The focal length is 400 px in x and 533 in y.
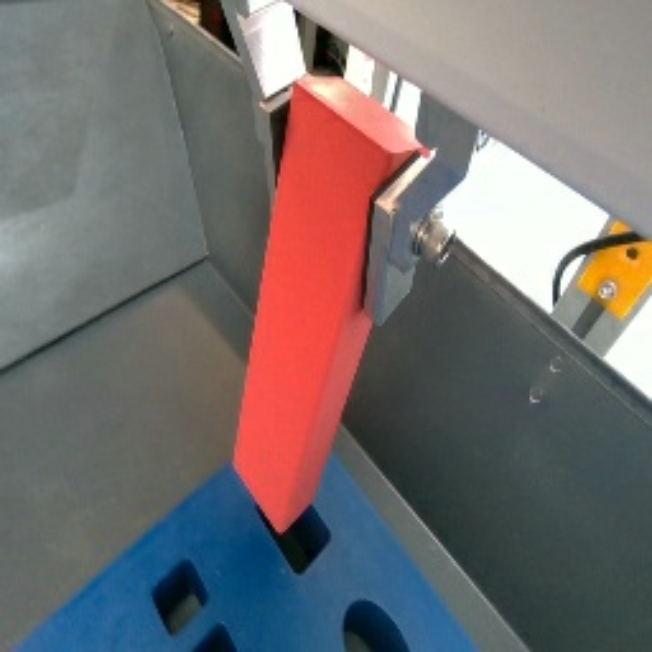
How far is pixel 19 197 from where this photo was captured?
324mm

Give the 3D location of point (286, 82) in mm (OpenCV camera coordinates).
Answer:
(-11, -63, 136)

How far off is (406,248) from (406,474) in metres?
0.222

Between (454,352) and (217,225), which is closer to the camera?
(454,352)

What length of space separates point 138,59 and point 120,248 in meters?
0.142

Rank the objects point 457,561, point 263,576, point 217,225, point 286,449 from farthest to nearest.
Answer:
point 217,225 → point 457,561 → point 263,576 → point 286,449

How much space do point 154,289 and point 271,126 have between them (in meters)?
0.296

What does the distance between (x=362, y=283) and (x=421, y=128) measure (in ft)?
0.151

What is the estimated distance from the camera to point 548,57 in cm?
6.0

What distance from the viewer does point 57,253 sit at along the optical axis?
1.109 feet

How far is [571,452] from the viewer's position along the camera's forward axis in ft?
0.778

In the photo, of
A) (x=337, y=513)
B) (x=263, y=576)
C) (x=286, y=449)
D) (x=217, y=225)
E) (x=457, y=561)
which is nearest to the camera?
(x=286, y=449)

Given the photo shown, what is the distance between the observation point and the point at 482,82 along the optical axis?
67 millimetres

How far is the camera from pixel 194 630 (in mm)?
203

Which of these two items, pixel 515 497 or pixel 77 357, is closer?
pixel 515 497

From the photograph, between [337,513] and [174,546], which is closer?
[174,546]

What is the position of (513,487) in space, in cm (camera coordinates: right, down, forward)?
(12.9, 8.1, 26.2)

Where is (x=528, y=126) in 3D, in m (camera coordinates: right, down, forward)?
(0.034, -0.024, 0.064)

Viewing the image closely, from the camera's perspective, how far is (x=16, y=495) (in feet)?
0.879

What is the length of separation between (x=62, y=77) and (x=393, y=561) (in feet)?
1.303

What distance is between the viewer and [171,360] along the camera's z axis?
0.348 m

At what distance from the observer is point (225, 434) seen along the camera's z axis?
12.55 inches

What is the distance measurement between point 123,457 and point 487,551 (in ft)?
0.885
